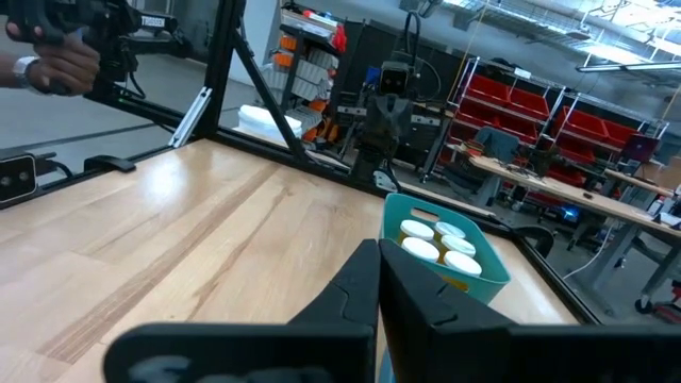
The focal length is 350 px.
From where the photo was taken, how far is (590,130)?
3.797 m

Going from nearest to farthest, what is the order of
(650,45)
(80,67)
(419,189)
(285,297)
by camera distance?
(285,297) < (80,67) < (419,189) < (650,45)

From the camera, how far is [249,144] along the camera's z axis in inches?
29.86

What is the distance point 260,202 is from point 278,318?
0.830 feet

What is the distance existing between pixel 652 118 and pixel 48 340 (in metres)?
5.906

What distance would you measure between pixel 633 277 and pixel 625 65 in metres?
2.679

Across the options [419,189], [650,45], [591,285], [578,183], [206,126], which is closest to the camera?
[206,126]

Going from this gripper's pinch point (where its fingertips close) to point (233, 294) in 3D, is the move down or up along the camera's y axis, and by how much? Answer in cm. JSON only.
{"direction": "down", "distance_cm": 8.1}

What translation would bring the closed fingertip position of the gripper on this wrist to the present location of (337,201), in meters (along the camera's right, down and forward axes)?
(-0.019, -0.002, 0.551)

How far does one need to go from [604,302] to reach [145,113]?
3.388 metres

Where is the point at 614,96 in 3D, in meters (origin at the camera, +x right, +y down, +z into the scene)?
(3.547, -1.261, 4.432)

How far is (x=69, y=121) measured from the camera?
8.526ft

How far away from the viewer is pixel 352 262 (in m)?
0.085

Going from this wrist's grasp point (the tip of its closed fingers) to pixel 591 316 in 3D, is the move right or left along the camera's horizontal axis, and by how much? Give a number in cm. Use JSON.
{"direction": "right", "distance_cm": 35.3}

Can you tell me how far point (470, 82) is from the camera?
3.807 metres

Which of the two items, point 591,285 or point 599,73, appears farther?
point 599,73

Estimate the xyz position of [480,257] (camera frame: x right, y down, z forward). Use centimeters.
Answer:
(18.3, 8.6, 45.5)

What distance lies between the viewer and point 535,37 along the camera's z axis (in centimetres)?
450.6

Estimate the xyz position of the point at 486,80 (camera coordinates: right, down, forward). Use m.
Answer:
(1.595, -1.244, 3.774)

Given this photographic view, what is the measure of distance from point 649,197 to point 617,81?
6.505 feet

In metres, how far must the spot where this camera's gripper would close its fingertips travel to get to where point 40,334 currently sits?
0.271

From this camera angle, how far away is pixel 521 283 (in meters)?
0.573

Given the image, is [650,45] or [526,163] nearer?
[526,163]

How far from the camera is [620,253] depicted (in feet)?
8.984

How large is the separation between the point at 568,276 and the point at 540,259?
2.784 meters

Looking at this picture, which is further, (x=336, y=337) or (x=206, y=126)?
(x=206, y=126)

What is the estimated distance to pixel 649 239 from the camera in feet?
9.632
